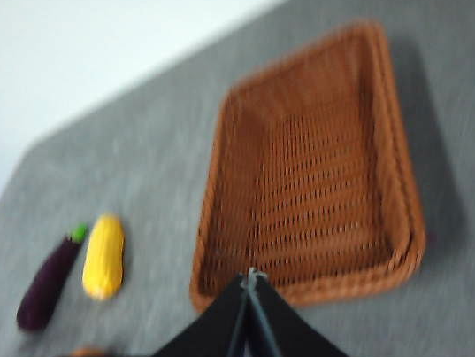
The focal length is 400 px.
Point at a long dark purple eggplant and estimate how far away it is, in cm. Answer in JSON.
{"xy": [40, 299], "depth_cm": 54.3}
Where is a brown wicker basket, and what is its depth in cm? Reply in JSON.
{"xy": [311, 201], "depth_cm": 37.5}
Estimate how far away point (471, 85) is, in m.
0.35
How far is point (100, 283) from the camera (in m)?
0.48
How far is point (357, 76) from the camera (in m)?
0.40
